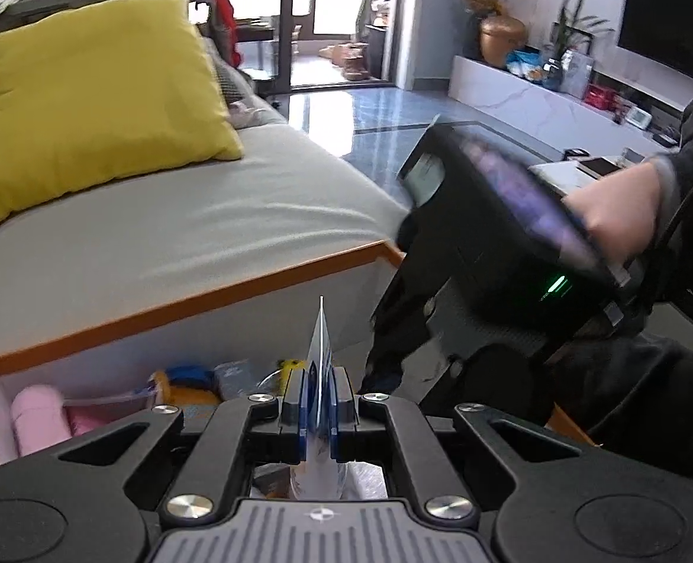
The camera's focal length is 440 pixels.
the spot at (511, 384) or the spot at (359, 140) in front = spot at (511, 384)
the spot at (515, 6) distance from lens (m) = 2.29
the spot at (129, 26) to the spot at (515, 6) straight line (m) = 2.56
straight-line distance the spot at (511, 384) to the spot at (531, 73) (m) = 2.57
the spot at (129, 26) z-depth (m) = 0.62
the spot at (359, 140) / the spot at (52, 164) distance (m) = 1.66
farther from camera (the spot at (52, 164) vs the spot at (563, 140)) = spot at (563, 140)
